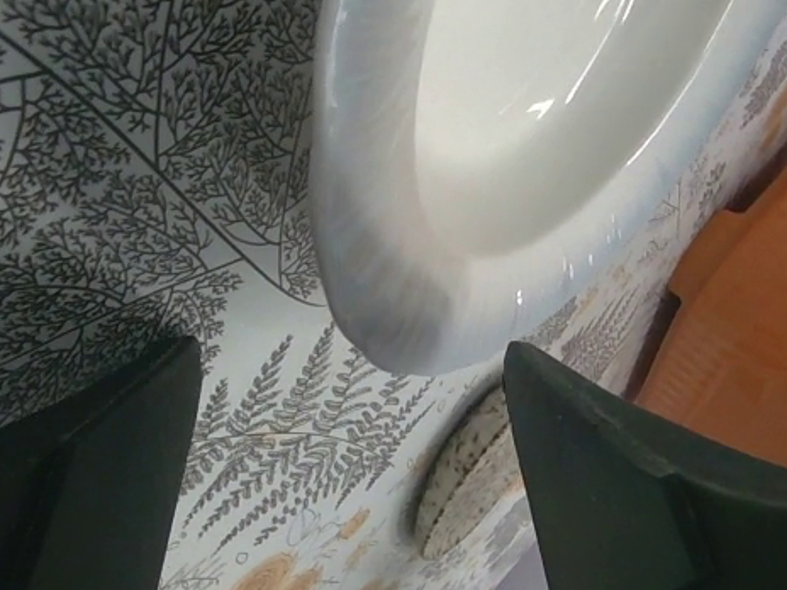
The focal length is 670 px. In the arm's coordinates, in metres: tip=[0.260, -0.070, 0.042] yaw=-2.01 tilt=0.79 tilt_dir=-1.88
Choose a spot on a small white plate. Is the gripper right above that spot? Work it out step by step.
Small white plate: at (541, 31)
Going straight down, the gripper lands at: (274, 294)
Gap right in the picture ≈ 0.081 m
Gap up in the picture ≈ 0.045 m
Picture right, in the arm's axes = (cos(yaw), sin(yaw)) = (cos(-2.01), sin(-2.01)) = (-0.425, -0.905)
Picture up, in the arm's axes = (-sin(yaw), cos(yaw)) = (0.905, -0.425)
Move = gap right × picture right + gap up × picture up = 0.081 × (-0.425, -0.905) + 0.045 × (0.905, -0.425) = (0.006, -0.092) m
New position = tip + move = (0.260, -0.070) + (0.006, -0.092) = (0.266, -0.162) m
Distance to move = √(0.006² + (-0.092)²) = 0.092 m
Lined up (within 0.02 m)? 0.092 ≥ 0.02, so no
